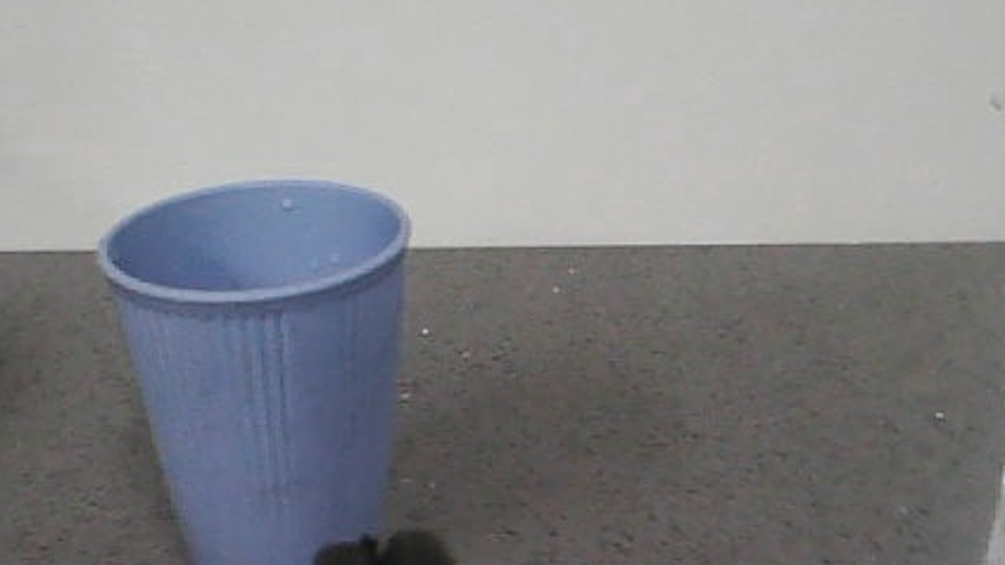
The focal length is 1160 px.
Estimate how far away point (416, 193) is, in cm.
55.9
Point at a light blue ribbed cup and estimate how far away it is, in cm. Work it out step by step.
Position in the image: (300, 381)
Edge pixels: (153, 429), (397, 356)
Apparent span = √((397 − 153)² + (429 − 356)²) = 255 px
Physical span ≈ 6.6 cm
Depth = focal length × physical span / apparent span = 1160 × 6.6 / 255 = 30.0 cm
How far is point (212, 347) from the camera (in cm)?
27.6
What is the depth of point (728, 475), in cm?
38.3
